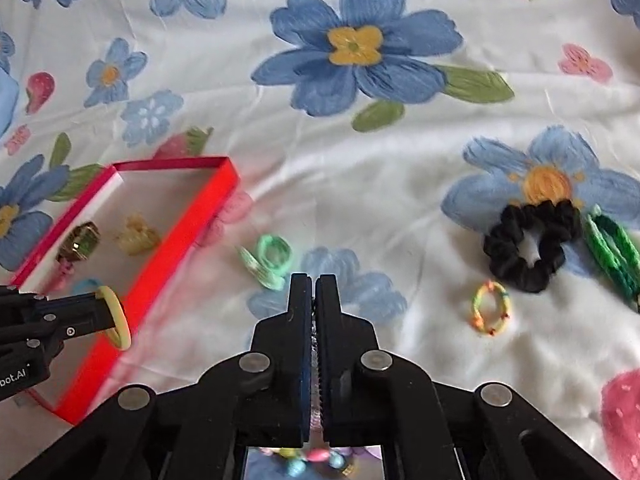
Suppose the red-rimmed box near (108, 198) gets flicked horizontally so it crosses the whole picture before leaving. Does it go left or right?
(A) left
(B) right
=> (B) right
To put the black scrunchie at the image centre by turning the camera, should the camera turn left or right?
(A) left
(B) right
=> (B) right
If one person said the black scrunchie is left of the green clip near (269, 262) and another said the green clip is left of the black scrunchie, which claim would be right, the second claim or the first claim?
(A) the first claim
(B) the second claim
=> (B) the second claim
